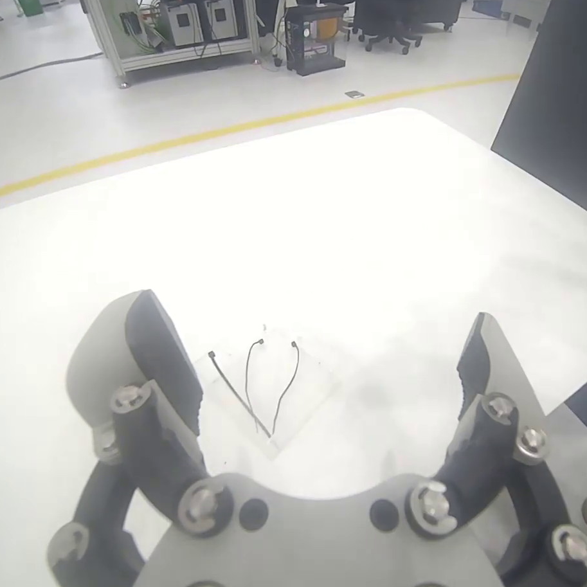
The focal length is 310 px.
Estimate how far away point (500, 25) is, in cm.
396.0
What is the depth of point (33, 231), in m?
0.402
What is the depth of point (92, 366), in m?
0.080
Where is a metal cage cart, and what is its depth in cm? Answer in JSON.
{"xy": [202, 8], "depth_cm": 232.0}
